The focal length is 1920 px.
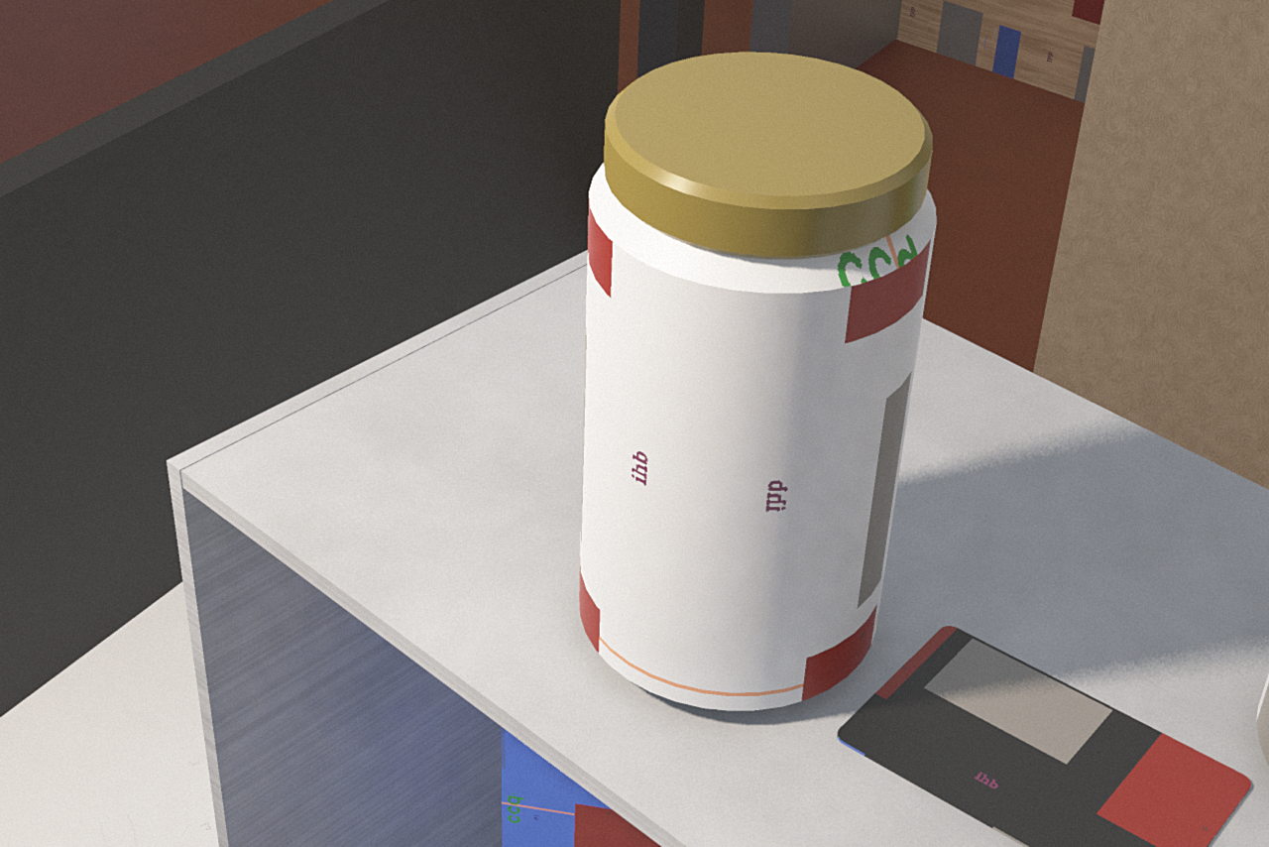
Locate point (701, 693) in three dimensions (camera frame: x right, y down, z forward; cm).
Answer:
(1.6, 6.5, 46.3)

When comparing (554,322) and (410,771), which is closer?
(554,322)

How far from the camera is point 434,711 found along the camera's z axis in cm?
69.0

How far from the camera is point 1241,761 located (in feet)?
1.53

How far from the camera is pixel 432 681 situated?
681mm

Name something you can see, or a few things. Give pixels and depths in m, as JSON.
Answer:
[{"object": "jar", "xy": [749, 372], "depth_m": 0.406}]

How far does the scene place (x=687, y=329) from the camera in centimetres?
40.4

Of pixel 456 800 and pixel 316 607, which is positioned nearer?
pixel 316 607

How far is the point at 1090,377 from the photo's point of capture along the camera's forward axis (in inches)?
71.09

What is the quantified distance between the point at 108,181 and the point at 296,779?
26.6 cm

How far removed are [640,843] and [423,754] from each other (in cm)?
11.3

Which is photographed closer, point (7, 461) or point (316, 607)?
point (316, 607)

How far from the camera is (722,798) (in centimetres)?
45.0

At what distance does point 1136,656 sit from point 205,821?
43.3 cm

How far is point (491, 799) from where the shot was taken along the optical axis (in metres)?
0.74

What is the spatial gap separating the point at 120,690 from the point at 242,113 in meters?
0.26

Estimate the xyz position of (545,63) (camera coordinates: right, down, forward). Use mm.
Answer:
(-47, -189, 1010)

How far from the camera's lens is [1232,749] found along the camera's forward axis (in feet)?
1.54
